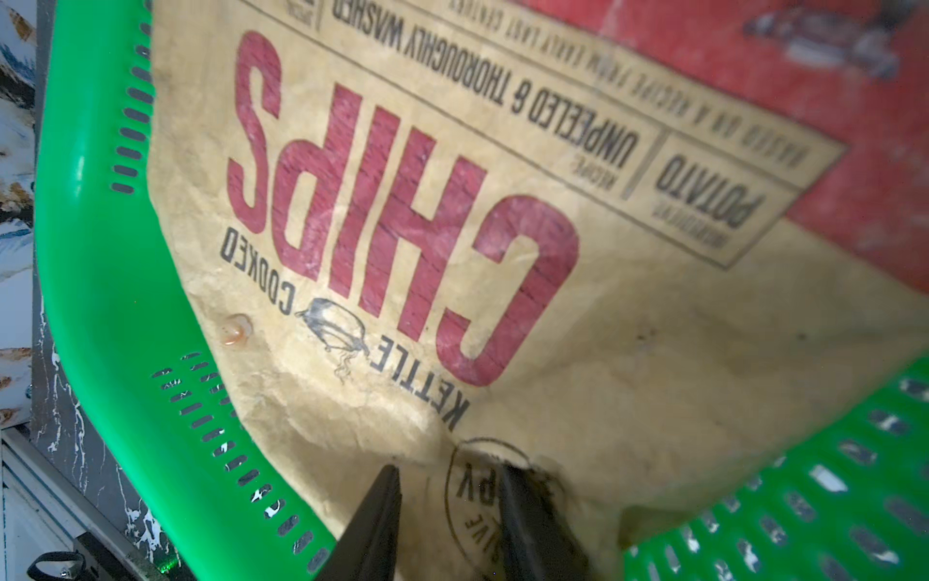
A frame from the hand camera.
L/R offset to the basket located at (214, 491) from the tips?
0.084 meters to the left
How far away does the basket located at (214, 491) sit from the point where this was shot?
approx. 0.115 meters
